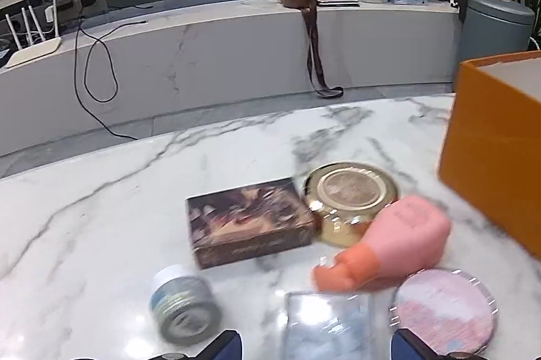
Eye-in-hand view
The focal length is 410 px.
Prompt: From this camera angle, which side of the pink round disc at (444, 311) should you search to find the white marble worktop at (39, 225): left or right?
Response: left

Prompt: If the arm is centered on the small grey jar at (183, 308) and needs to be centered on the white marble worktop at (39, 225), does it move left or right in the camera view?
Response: left

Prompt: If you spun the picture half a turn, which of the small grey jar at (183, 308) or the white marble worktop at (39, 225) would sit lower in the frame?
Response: the white marble worktop

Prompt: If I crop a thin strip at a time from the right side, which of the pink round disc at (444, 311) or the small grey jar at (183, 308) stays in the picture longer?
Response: the small grey jar

